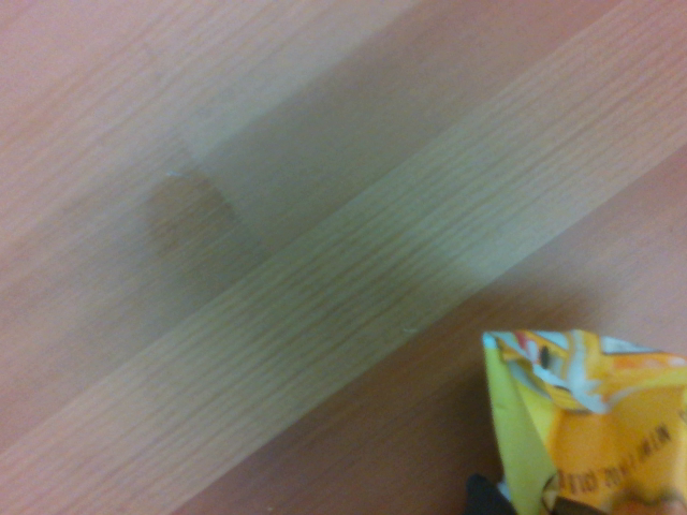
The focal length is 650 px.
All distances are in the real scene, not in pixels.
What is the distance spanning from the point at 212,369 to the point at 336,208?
6.4cm

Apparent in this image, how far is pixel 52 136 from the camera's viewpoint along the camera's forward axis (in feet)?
0.622

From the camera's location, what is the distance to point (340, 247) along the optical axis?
0.666ft

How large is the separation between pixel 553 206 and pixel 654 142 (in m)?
0.037

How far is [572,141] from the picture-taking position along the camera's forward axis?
20.5 cm

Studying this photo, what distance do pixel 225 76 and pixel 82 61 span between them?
0.040 m

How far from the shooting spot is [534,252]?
209mm

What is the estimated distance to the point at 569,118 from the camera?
0.204 meters

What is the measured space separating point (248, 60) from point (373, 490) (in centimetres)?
14.2

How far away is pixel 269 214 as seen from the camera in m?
0.199

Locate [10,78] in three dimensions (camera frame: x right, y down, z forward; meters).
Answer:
(-0.095, -0.049, 0.186)

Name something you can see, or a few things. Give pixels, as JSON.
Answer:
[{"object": "bag", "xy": [617, 429]}]

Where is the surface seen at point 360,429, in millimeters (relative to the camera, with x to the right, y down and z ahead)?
(5, 58, 212)

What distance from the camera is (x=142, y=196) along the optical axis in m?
0.195

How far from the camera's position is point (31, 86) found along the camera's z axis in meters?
0.187
